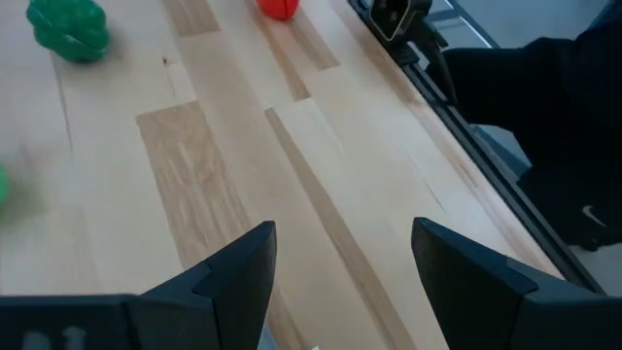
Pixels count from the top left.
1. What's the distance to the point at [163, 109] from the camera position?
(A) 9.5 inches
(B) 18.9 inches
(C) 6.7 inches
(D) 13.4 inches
(A)
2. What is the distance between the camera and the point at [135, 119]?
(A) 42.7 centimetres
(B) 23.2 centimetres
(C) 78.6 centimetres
(B)
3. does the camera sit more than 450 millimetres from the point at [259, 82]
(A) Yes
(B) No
(B)
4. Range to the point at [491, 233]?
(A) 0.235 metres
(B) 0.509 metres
(A)
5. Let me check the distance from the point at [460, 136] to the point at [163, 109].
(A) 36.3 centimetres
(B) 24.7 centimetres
(B)
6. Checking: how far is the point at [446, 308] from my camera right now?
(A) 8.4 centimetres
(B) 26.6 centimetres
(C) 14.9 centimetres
(A)
